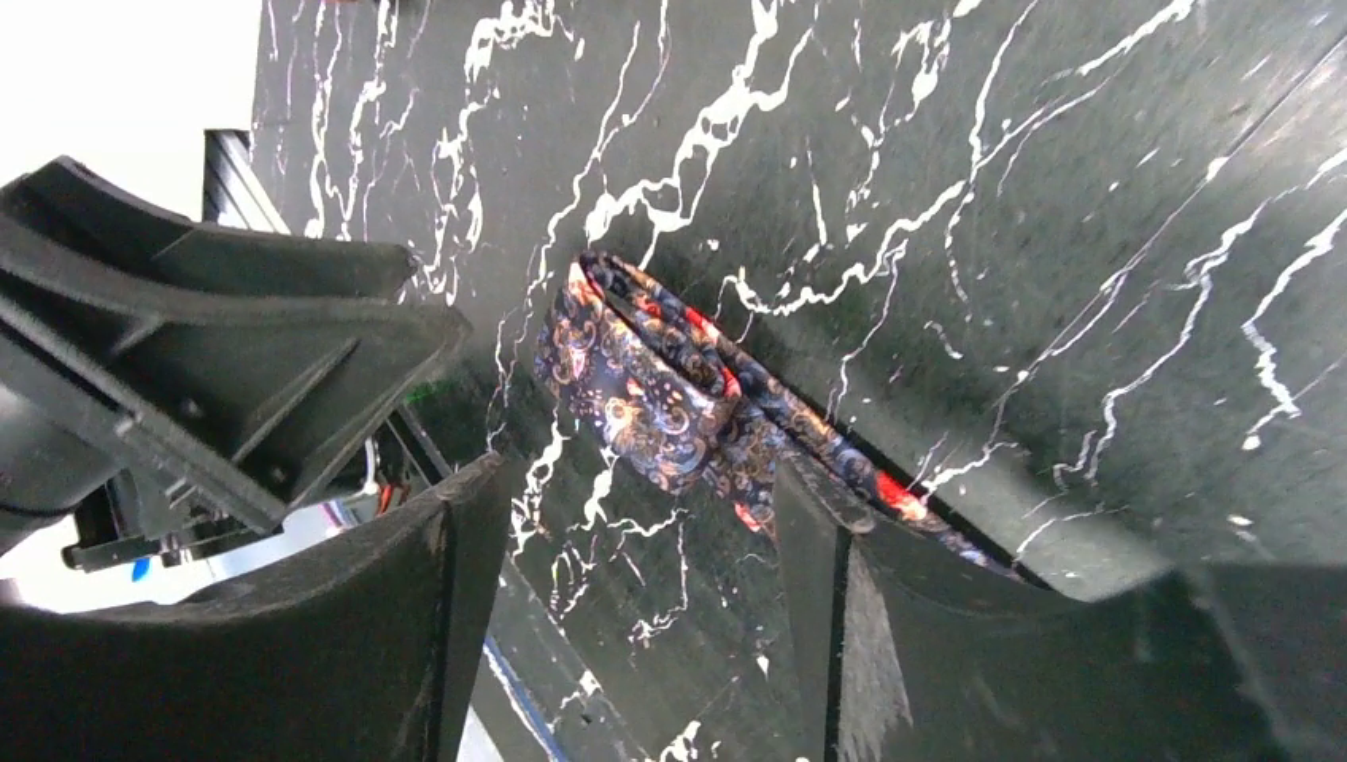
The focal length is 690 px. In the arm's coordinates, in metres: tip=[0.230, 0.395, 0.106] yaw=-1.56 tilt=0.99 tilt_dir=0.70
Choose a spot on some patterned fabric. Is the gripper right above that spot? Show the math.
Patterned fabric: at (680, 400)
Going straight down, the gripper lands at: (842, 409)
Error right in the image ≈ -0.032 m
Error up in the image ≈ 0.003 m
Image right, in the arm's axes = (cos(yaw), sin(yaw)) = (cos(-1.56), sin(-1.56)) = (0.011, -1.000)
Image up, in the arm's axes = (-sin(yaw), cos(yaw)) = (1.000, 0.011)
Move = error right × image right + error up × image up = -0.032 × (0.011, -1.000) + 0.003 × (1.000, 0.011) = (0.003, 0.032) m
Target = tip + move = (0.230, 0.395) + (0.003, 0.032) = (0.233, 0.427) m
Length of the move = √(0.003² + 0.032²) = 0.032 m
Lined up (within 0.02 m)? 0.032 ≥ 0.02, so no
